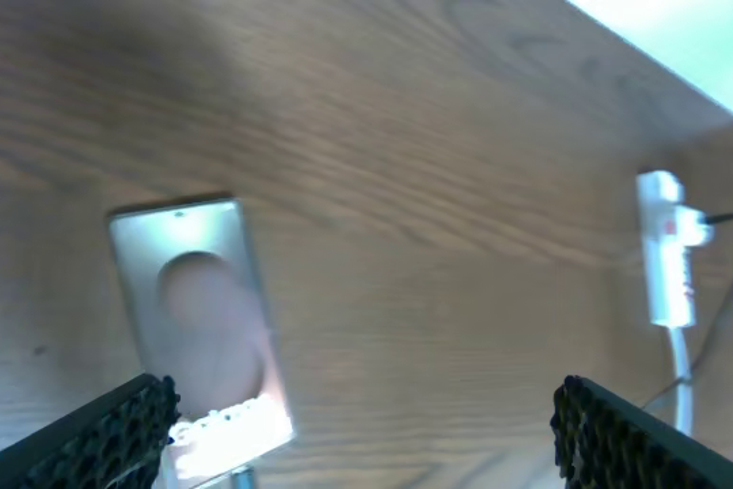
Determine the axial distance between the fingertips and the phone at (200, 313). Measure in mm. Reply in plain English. To be level with the phone at (200, 313), the gripper must still advance 148 millimeters.
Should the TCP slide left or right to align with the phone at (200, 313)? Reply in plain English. Relative to the gripper, the phone at (200, 313) is on the left.
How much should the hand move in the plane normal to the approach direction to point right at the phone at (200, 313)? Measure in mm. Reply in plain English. To line the gripper up with the phone at (200, 313) in its own frame, it should move 99 millimeters left and 81 millimeters down.
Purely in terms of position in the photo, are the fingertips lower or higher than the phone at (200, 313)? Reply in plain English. The fingertips are lower in the photo.
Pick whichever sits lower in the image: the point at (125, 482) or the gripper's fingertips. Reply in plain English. In the image, the point at (125, 482) appears lower than the gripper's fingertips.
